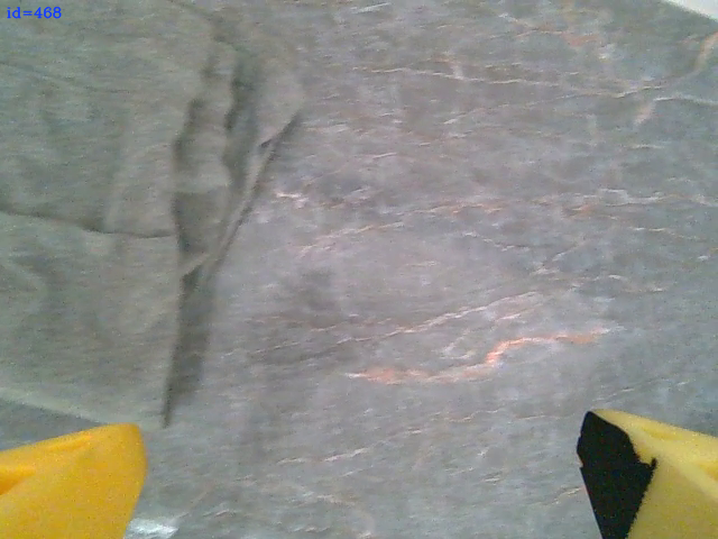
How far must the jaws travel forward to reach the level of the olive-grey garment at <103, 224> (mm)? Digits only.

141

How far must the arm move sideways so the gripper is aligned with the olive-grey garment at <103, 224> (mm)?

left 132

